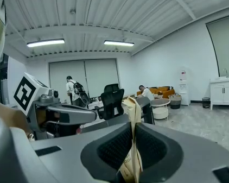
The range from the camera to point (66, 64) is 12.9ft.
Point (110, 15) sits 5.9ft from the camera.
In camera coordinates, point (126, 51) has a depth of 15.3ft.
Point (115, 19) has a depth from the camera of 6.6ft.
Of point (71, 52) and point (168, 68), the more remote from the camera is point (71, 52).
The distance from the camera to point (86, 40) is 9.9ft.
